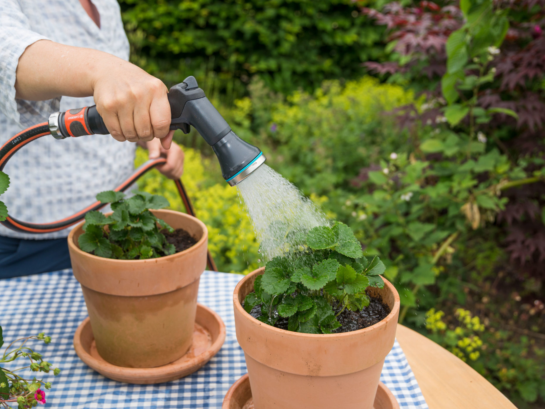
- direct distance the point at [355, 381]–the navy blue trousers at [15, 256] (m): 0.76
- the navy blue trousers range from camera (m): 1.29
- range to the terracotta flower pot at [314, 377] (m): 0.77
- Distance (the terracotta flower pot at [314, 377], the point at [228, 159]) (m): 0.27
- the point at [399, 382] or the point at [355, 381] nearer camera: point at [355, 381]
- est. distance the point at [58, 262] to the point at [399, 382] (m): 0.71
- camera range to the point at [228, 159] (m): 0.78
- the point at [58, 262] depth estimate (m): 1.34
